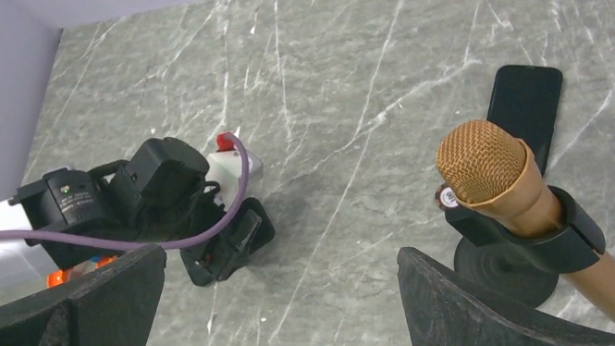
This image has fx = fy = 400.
Along the gripper's forward direction, how far do the fingertips have left to the microphone @ (x=486, y=166)?
Close to 7.3 cm.
quick check: the microphone @ (x=486, y=166) left or right of the tool tip
Easy: right.
